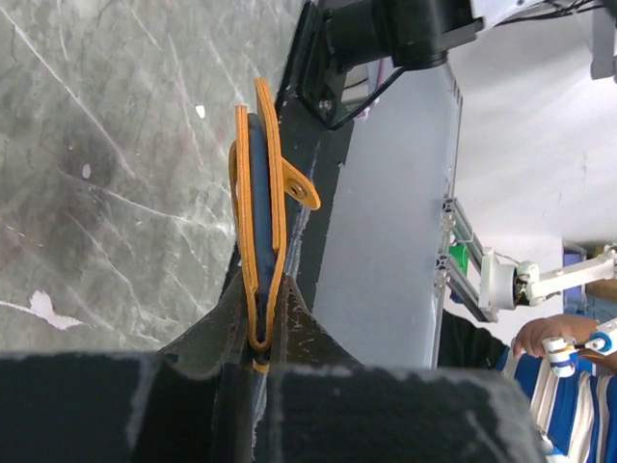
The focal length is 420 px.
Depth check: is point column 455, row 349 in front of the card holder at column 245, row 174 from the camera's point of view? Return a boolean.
False
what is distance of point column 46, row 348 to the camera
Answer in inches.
8.7 inches
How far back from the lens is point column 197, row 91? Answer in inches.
12.3 inches
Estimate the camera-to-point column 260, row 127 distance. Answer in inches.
4.9 inches
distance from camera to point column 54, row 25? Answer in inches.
8.9 inches
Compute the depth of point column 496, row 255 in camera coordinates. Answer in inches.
41.1 inches
